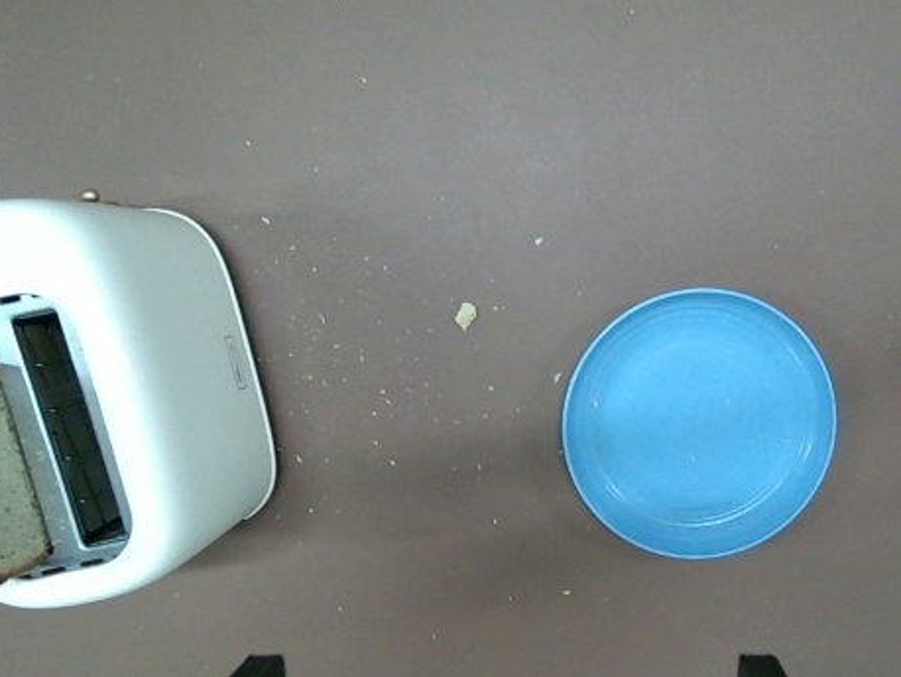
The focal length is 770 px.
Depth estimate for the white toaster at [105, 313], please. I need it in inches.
15.6 in
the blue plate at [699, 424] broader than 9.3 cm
Yes
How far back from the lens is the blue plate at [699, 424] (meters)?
0.566 m
